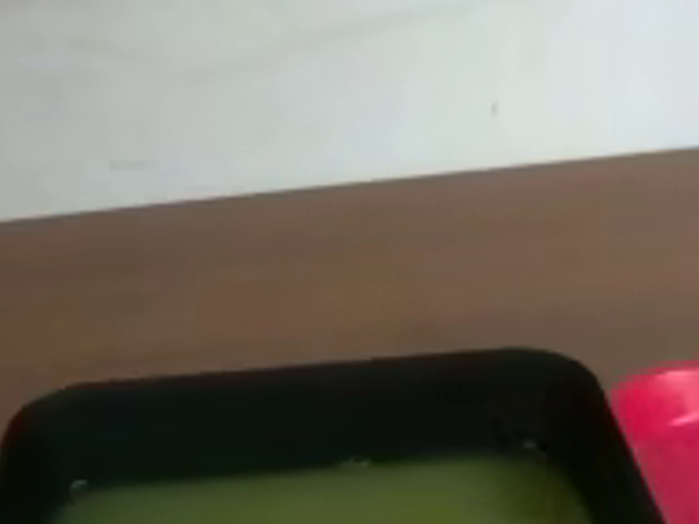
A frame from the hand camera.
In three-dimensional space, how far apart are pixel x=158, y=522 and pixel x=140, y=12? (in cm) Somewhere around 29.1 cm.
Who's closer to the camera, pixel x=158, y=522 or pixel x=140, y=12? Pixel x=158, y=522 is closer to the camera.
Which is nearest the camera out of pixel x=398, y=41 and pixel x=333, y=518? It's pixel x=333, y=518.
